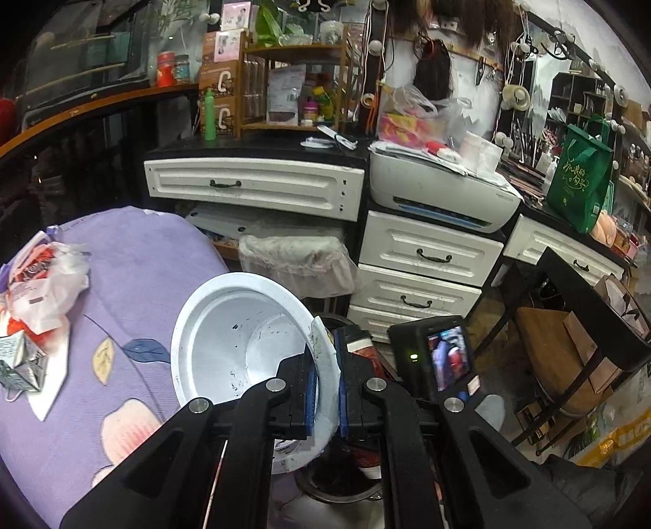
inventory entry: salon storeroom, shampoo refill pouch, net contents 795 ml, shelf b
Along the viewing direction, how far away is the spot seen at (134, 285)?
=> 0.218 m.
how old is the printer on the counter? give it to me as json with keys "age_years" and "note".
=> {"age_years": null, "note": "can't tell the printer's age from a photo"}
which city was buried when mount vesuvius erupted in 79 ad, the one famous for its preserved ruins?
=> that was pompeii.
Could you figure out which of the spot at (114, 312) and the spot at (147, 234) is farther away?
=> The spot at (147, 234).
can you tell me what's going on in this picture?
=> a black gripper is at a white round container in a cluttered room with white drawers, a printer, a chair and a purple floral cloth.
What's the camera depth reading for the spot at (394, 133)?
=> 0.567 m.
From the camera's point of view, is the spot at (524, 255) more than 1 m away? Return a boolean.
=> False
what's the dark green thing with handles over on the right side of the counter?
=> it's a green shopping bag.
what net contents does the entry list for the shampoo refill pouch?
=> the entry lists 795 ml.
